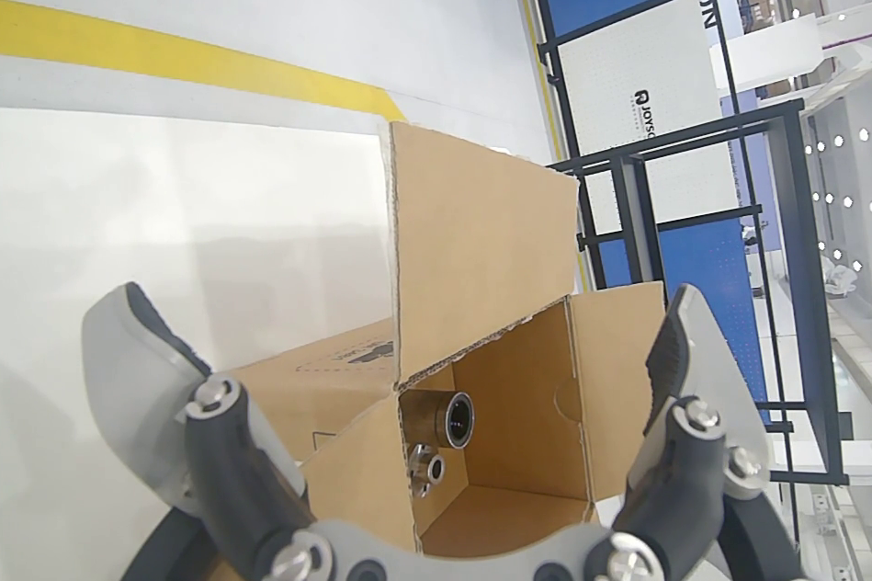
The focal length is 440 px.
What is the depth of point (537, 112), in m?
2.776
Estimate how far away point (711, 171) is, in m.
2.687
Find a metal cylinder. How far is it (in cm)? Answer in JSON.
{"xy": [436, 417], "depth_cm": 39.0}
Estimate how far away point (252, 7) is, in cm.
110.2
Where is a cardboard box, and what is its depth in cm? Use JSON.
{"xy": [490, 316], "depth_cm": 27.5}
